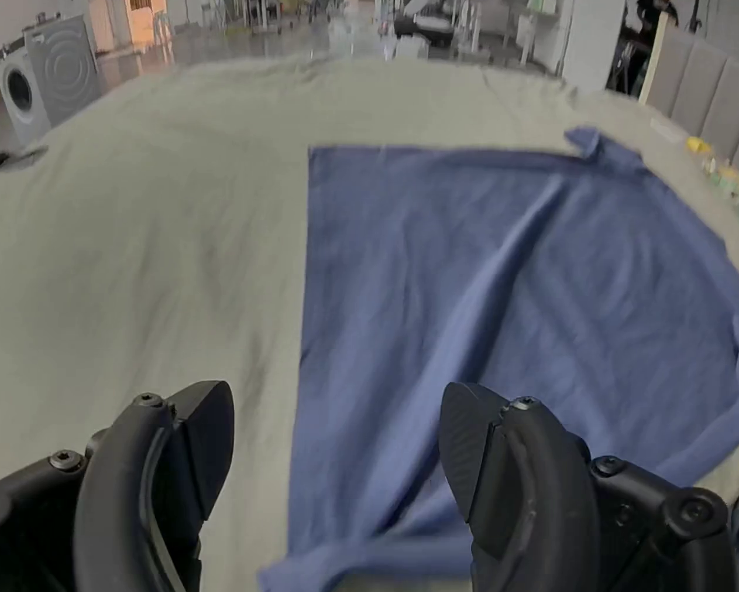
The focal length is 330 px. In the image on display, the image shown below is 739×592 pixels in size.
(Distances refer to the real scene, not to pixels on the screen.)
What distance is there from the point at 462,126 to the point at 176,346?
514mm

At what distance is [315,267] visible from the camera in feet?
0.917

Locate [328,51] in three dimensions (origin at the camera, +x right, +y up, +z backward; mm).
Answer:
(-399, 2613, -2900)

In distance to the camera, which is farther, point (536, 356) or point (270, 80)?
point (270, 80)

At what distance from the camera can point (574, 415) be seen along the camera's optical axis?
0.214 metres

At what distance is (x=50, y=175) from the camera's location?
1.196 ft

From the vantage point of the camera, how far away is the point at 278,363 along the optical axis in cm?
22.3

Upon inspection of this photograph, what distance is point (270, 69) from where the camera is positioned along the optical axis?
69.2cm

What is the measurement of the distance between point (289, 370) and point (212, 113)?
520mm

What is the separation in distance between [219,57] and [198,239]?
411.1cm

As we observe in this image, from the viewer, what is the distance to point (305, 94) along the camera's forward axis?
0.558m

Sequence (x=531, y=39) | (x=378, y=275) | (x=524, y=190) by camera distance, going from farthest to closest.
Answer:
(x=531, y=39), (x=524, y=190), (x=378, y=275)

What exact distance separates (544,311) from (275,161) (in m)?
0.350

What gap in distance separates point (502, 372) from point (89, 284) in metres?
0.368

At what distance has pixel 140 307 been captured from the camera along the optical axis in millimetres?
237

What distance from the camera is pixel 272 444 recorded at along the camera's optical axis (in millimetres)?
190

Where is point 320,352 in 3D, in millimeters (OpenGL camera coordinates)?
(-34, -40, -233)

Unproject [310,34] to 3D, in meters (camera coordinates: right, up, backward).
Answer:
(-0.764, 3.638, -3.624)

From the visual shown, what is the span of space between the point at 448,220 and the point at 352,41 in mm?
4263

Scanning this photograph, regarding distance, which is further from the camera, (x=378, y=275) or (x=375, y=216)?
(x=375, y=216)

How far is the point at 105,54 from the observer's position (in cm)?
384.0

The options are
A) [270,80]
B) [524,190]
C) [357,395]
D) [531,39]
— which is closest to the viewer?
[357,395]

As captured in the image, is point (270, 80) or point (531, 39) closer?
point (270, 80)
